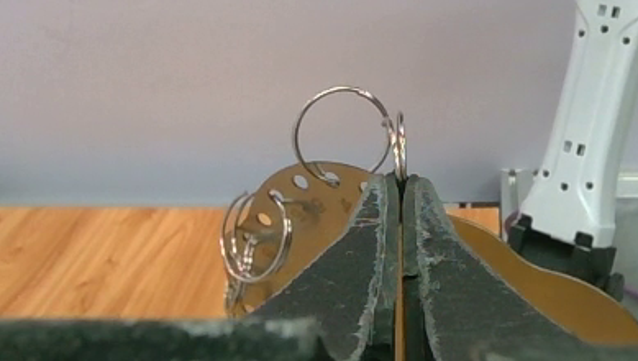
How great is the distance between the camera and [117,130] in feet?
3.094

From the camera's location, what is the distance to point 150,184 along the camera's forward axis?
38.59 inches

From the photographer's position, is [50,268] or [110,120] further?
[110,120]

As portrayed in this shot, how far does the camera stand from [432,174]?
886mm

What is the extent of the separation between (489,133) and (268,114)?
0.893 feet

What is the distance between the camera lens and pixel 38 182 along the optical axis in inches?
40.05

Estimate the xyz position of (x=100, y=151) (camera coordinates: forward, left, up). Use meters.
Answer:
(0.966, 0.281, 0.040)

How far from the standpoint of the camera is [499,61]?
0.786 m

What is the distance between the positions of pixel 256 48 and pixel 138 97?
0.173m

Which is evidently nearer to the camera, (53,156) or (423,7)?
(423,7)

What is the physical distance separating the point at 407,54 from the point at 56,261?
45.6 cm

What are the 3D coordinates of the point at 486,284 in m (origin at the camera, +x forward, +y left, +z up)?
(0.093, -0.022, -0.014)

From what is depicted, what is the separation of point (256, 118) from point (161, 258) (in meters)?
0.201

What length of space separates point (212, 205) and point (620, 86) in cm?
60.2

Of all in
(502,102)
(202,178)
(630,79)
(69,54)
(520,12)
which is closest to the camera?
(630,79)

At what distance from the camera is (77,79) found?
0.913 m

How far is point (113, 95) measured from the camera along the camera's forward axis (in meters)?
0.916

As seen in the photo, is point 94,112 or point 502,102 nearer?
point 502,102

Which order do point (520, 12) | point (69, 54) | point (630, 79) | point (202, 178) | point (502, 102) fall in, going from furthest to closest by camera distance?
point (202, 178) > point (69, 54) > point (502, 102) > point (520, 12) > point (630, 79)

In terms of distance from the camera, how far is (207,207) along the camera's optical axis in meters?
0.895

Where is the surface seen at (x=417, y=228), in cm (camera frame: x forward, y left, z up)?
(11.5, -1.6, -0.8)

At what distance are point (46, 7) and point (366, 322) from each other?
87.9 cm

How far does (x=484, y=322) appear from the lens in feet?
0.262
